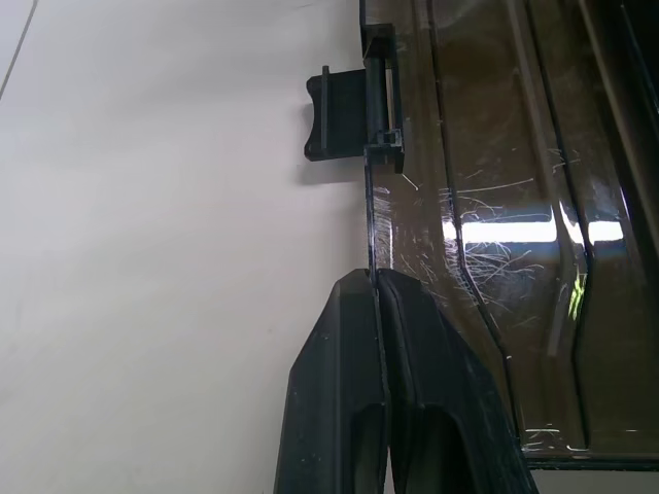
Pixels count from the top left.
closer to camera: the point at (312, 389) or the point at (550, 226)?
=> the point at (312, 389)
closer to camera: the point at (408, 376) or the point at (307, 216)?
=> the point at (408, 376)
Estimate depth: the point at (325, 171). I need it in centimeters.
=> 13.5 centimeters
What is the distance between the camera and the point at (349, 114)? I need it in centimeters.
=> 13.0 centimeters
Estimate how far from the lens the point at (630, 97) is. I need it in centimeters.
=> 12.1 centimeters
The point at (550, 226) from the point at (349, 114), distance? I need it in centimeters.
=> 6.8 centimeters
